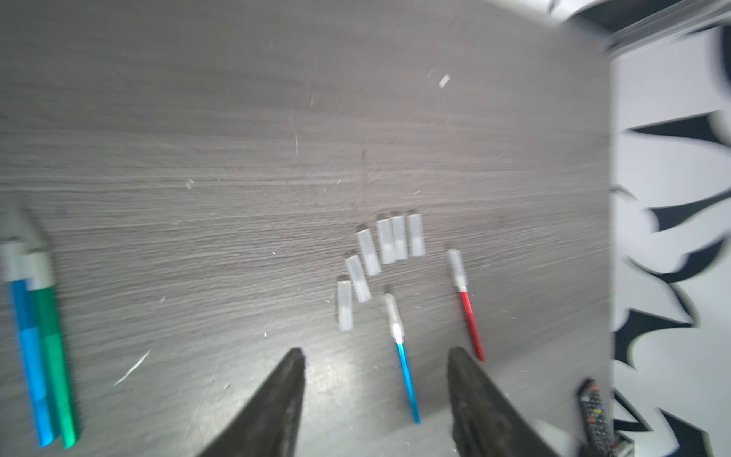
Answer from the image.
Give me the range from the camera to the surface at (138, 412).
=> 175 mm
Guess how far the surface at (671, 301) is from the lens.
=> 451 mm
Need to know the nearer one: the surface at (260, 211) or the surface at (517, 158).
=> The surface at (260, 211)
